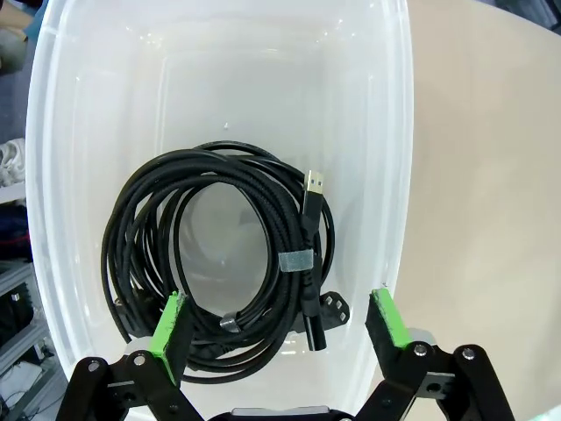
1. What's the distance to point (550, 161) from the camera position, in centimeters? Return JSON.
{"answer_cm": 26.0}
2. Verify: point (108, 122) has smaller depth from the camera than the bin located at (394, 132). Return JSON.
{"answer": false}
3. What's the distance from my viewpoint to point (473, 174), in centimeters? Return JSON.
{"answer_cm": 26.4}
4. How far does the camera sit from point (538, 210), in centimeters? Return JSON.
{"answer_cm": 27.0}
